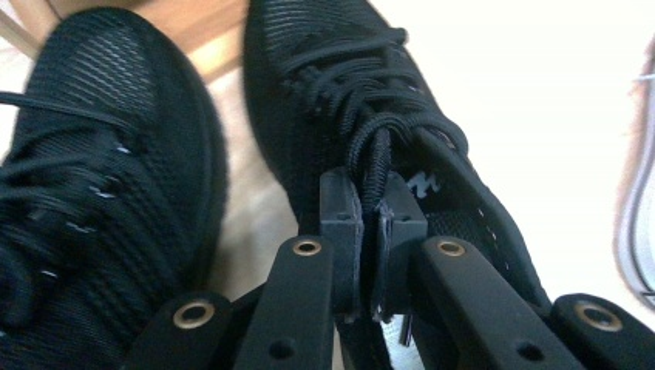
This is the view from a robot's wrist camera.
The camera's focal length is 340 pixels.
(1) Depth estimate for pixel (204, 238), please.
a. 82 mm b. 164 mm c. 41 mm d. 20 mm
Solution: b
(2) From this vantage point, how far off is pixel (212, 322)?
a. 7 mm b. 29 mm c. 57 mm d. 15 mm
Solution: c
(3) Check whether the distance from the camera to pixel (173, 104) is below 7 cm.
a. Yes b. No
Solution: b
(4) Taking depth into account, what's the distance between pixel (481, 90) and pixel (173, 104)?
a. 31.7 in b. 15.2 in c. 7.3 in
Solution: c
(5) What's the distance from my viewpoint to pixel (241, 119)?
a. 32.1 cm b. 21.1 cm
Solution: b
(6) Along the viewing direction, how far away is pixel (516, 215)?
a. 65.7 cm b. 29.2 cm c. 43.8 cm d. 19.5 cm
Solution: d
